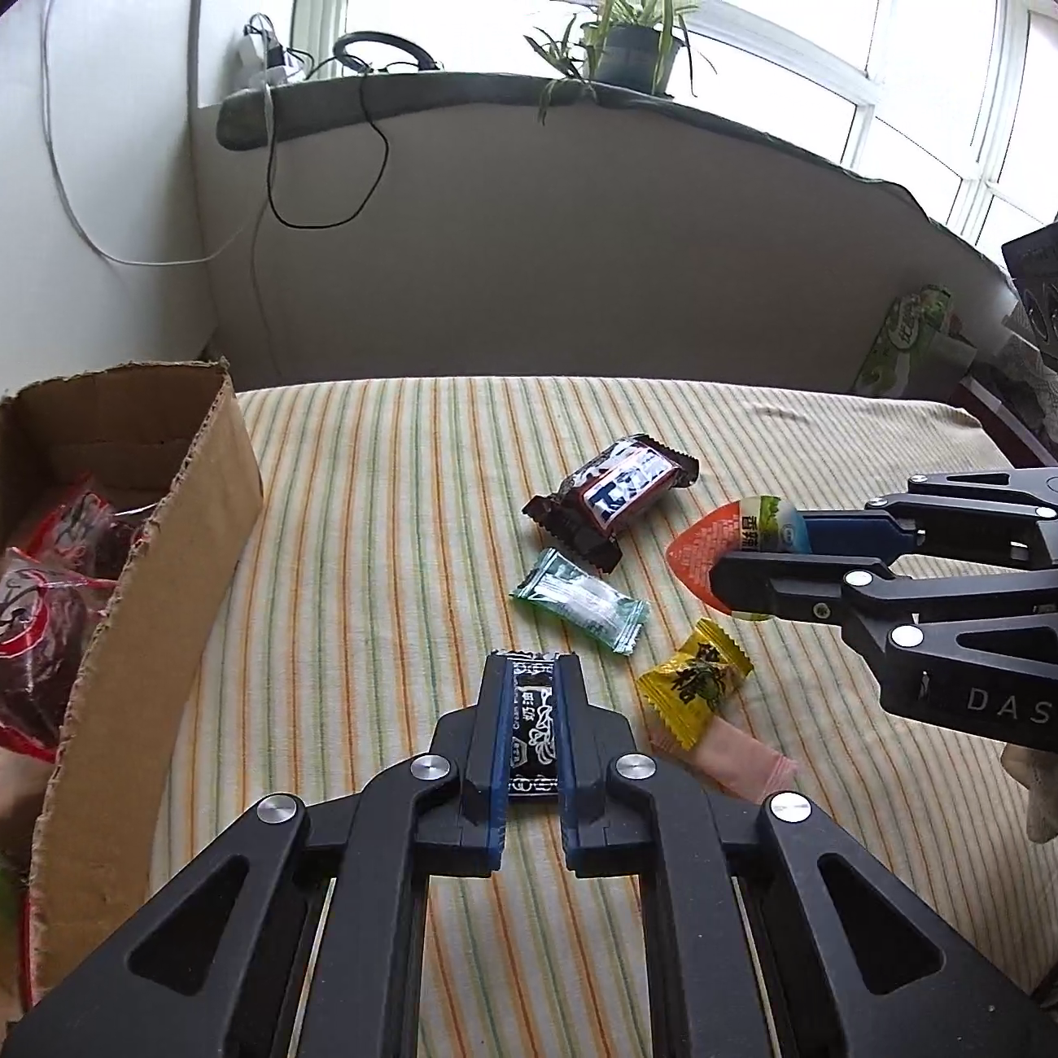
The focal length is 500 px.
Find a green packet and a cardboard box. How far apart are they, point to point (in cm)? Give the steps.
Green packet: pixel (554, 585), depth ≈ 17.6 cm
Cardboard box: pixel (147, 427), depth ≈ 16.4 cm
Difference in the image plane ≈ 18.5 cm
Depth difference = 17.6 - 16.4 = 1.2 cm
Distance = √(difference in the image plane² + depth difference²) = √(18.5² + 1.2²) = 18.5 cm
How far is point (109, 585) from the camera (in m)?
0.10
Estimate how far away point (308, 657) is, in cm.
15.2
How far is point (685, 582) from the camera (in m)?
0.15
